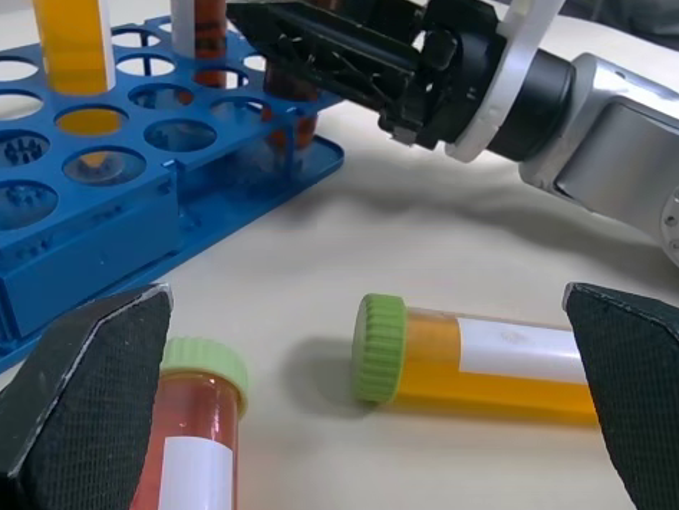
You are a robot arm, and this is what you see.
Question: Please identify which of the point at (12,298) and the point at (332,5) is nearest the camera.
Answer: The point at (12,298)

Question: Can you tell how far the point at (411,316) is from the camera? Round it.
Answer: 7 inches

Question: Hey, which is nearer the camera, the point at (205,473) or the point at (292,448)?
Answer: The point at (205,473)

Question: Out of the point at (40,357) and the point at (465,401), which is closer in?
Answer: The point at (40,357)

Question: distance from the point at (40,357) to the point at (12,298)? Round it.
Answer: 5 inches

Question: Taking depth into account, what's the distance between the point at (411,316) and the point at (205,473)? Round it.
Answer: 3 inches

